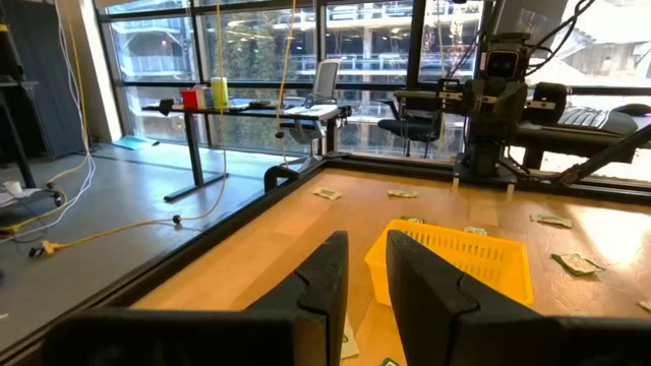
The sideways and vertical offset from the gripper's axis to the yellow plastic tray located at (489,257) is 17.7 centimetres to the right and 15.4 centimetres down.
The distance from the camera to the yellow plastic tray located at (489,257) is 38.3 centimetres.
